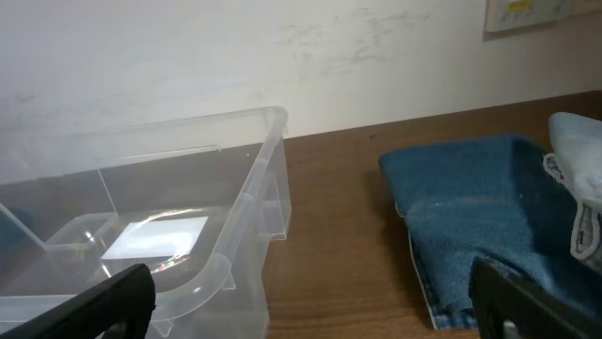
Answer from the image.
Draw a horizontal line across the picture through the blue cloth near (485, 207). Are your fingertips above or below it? below
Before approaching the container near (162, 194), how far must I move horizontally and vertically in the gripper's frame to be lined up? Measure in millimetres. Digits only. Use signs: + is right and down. (-205, 152)
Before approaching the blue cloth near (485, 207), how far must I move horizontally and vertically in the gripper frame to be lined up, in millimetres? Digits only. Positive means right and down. (170, 76)
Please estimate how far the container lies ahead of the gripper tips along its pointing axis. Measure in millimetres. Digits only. 322
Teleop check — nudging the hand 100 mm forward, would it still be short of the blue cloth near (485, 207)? yes
